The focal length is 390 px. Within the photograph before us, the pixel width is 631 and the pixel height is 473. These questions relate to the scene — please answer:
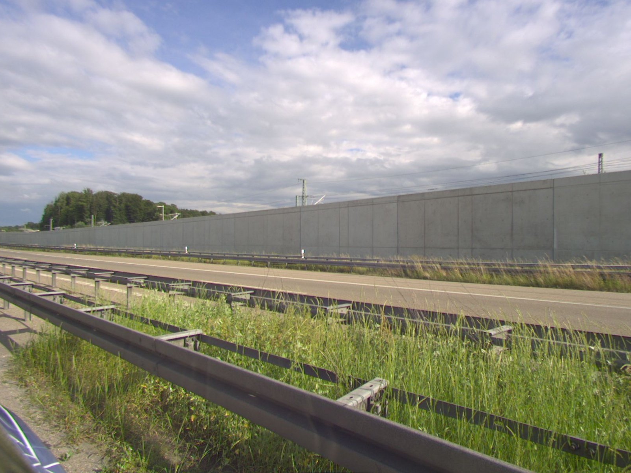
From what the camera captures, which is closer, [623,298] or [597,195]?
[623,298]

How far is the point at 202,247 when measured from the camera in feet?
150

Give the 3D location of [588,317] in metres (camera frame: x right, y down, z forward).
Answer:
(5.91, 1.70, 8.29)

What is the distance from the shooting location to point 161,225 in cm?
5180

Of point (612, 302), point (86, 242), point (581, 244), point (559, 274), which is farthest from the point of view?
point (86, 242)

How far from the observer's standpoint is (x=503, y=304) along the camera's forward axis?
10.1m

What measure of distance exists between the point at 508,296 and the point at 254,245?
98.3 feet

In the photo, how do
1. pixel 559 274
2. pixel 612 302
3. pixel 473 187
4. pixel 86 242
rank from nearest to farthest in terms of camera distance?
1. pixel 612 302
2. pixel 559 274
3. pixel 473 187
4. pixel 86 242

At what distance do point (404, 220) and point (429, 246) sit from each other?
8.58 ft

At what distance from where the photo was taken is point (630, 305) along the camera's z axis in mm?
9999

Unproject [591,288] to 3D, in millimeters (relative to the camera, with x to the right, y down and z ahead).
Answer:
(10584, 1941, 14644)

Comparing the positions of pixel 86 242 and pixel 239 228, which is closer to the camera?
pixel 239 228

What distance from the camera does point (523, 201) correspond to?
72.9ft

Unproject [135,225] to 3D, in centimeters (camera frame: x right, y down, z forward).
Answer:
(-2518, -150, 5635)

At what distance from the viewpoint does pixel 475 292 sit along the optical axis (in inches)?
516

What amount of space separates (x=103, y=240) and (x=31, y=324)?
62.2 meters

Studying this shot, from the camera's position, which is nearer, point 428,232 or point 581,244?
point 581,244

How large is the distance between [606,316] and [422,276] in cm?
1172

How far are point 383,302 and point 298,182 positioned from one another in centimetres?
5457

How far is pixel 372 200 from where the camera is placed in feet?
96.9

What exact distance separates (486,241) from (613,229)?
6315mm

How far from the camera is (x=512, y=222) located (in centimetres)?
2265

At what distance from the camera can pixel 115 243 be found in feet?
197
